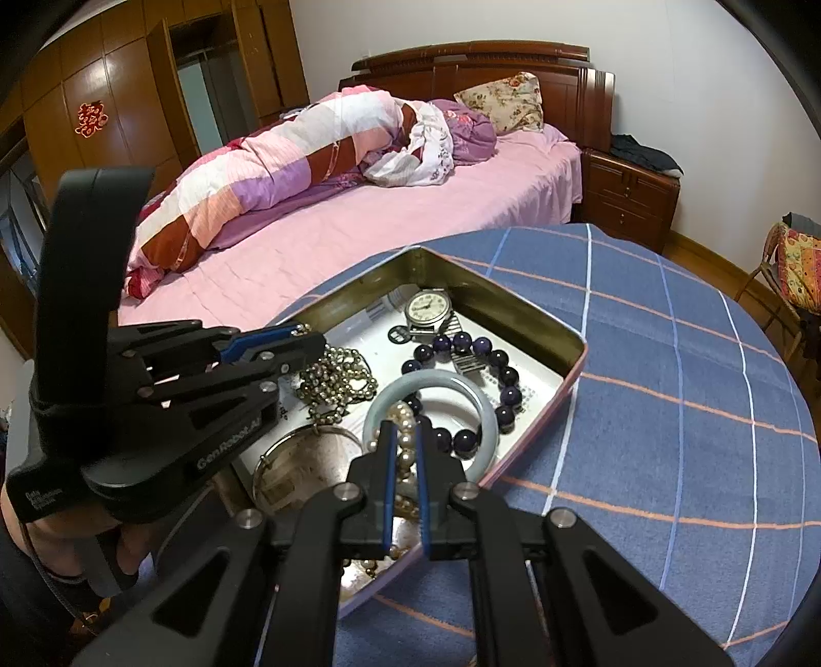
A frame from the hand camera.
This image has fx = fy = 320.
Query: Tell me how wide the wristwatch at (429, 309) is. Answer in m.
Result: 0.035 metres
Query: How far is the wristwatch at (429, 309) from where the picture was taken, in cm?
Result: 22.6 centimetres
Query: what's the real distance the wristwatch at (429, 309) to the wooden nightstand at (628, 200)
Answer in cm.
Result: 155.4 centimetres
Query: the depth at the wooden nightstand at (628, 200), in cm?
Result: 109.3 centimetres
